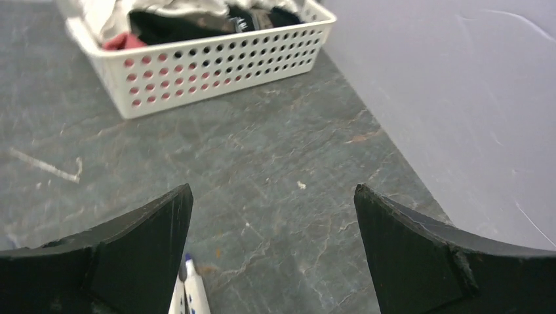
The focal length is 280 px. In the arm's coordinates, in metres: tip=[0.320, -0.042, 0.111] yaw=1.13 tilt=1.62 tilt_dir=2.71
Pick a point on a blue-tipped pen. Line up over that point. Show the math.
Blue-tipped pen: at (191, 288)
Spot straight below the gripper: (247, 264)
Offset right in the picture ≈ -0.039 m
Offset up in the picture ≈ -0.024 m
Picture right, in the arm's axes = (cos(yaw), sin(yaw)) = (cos(1.13), sin(1.13)) = (0.427, 0.904)
Picture up, in the arm's axes = (-sin(yaw), cos(yaw)) = (-0.904, 0.427)
Move = offset right × picture right + offset up × picture up = -0.039 × (0.427, 0.904) + (-0.024) × (-0.904, 0.427) = (0.005, -0.046) m
Target = tip + move = (0.320, -0.042) + (0.005, -0.046) = (0.325, -0.088) m
Length of the move = √(0.005² + (-0.046)²) = 0.046 m
Lined up already (within 0.02 m)? 0.046 ≥ 0.02, so no
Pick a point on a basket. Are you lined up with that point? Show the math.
Basket: at (216, 65)
Spot straight below the gripper: (247, 264)
Offset right in the picture ≈ -0.054 m
Offset up in the picture ≈ 0.192 m
Picture right, in the arm's axes = (cos(yaw), sin(yaw)) = (cos(1.13), sin(1.13)) = (0.427, 0.904)
Picture up, in the arm's axes = (-sin(yaw), cos(yaw)) = (-0.904, 0.427)
Move = offset right × picture right + offset up × picture up = -0.054 × (0.427, 0.904) + 0.192 × (-0.904, 0.427) = (-0.197, 0.033) m
Target = tip + move = (0.320, -0.042) + (-0.197, 0.033) = (0.123, -0.009) m
Length of the move = √((-0.197)² + 0.033²) = 0.200 m
Lined up (within 0.02 m)? 0.200 ≥ 0.02, so no
